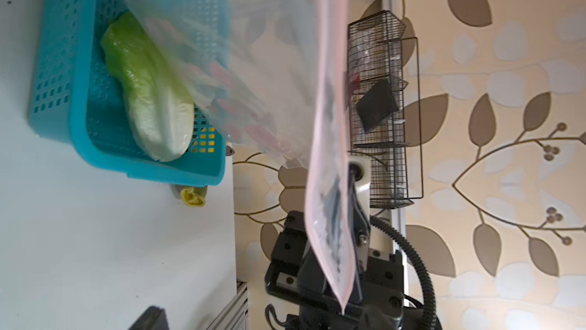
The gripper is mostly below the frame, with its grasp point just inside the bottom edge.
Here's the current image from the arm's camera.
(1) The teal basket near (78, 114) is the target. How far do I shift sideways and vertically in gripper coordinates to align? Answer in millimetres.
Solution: Aligning the claw with the teal basket near (78, 114) in the gripper frame takes 144 millimetres to the left and 20 millimetres up.
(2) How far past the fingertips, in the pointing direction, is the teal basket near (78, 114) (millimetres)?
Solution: The teal basket near (78, 114): 147 millimetres.
